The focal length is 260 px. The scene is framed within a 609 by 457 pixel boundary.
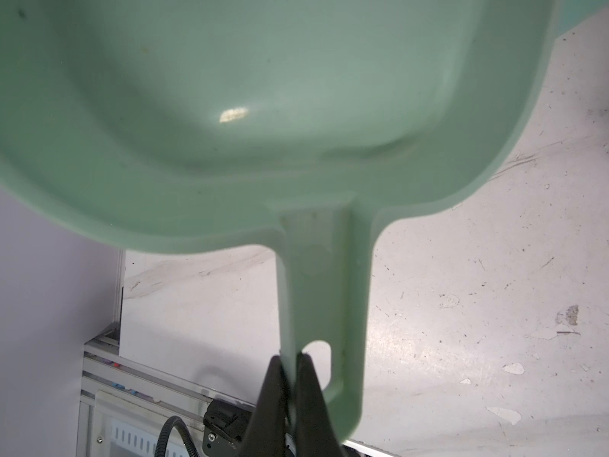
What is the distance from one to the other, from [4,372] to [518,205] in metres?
0.595

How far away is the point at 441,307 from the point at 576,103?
212 millimetres

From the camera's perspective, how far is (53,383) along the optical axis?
13.67 inches

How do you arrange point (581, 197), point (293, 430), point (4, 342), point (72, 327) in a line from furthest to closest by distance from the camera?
1. point (72, 327)
2. point (4, 342)
3. point (581, 197)
4. point (293, 430)

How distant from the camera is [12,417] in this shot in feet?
1.009

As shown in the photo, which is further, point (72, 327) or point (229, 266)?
point (72, 327)

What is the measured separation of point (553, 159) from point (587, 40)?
0.097 meters

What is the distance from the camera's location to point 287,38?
3.09 inches

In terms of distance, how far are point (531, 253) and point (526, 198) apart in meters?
0.049

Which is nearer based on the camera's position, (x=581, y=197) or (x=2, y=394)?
(x=581, y=197)

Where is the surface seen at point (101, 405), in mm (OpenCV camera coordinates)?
(-309, 251, 376)

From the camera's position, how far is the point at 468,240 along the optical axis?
26.8 cm

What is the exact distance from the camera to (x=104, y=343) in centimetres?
38.7

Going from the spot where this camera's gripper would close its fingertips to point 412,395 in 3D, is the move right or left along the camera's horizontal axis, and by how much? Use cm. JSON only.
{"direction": "right", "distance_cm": 12.3}

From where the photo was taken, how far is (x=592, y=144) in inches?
9.60

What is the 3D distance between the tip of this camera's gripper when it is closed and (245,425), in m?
0.295

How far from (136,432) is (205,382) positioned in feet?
0.470

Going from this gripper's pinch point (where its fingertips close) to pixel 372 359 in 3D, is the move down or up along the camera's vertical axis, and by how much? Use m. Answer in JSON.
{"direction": "down", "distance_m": 0.088}

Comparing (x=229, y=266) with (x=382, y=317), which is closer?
(x=382, y=317)

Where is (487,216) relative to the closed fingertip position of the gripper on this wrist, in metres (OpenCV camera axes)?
(0.185, -0.062, 0.169)

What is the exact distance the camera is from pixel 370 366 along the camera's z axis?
29.6cm

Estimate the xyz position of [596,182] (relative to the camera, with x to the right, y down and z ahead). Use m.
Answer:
(0.263, -0.039, 0.246)

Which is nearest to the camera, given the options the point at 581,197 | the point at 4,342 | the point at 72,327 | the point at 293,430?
the point at 293,430

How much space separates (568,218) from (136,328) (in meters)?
0.515

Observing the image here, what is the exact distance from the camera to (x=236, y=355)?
12.91 inches

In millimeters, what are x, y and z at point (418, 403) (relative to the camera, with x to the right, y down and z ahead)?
(123, 178, 290)

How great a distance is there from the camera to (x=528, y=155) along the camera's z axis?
253 mm
